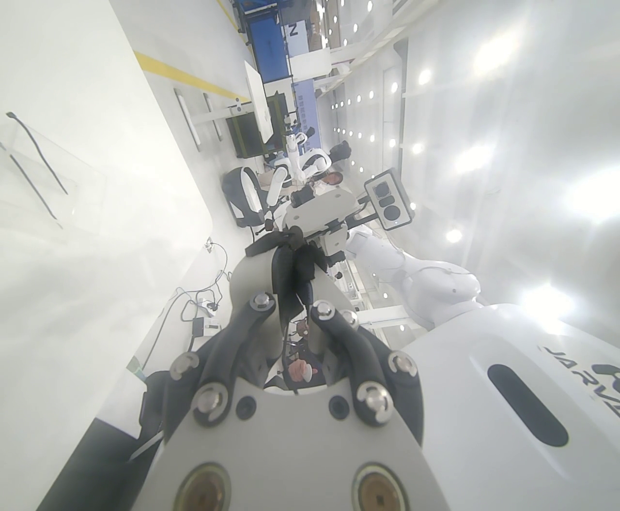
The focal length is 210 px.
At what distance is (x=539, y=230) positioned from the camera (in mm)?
3061

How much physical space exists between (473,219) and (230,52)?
5103mm

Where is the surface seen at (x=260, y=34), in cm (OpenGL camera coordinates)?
(-80.3, 472.9, -464.8)

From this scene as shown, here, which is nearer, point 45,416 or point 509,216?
point 45,416

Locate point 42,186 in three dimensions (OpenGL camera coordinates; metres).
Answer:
(-0.310, 0.082, -0.262)

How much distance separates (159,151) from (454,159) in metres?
5.031

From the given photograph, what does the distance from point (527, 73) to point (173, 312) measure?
16.261 ft

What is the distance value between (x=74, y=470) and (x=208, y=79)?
3.270 meters

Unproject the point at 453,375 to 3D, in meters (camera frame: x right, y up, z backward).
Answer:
(0.184, -0.145, -0.256)

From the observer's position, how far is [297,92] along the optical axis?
18.185ft

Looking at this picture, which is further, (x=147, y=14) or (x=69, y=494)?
(x=147, y=14)

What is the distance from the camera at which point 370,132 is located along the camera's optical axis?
6119 millimetres

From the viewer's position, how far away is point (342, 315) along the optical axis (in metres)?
0.096

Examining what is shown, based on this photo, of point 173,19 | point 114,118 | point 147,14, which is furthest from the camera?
point 173,19

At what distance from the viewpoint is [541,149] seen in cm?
288.0

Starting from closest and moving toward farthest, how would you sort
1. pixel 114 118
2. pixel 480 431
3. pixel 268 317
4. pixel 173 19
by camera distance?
pixel 268 317
pixel 480 431
pixel 114 118
pixel 173 19

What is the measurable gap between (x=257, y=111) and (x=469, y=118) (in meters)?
3.861

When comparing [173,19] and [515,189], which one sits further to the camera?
[515,189]

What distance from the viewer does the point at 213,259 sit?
194.0 cm

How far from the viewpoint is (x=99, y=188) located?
1.084 feet

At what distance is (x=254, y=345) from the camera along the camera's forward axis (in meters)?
0.085

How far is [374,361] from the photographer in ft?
0.237

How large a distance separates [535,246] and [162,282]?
15.108 ft
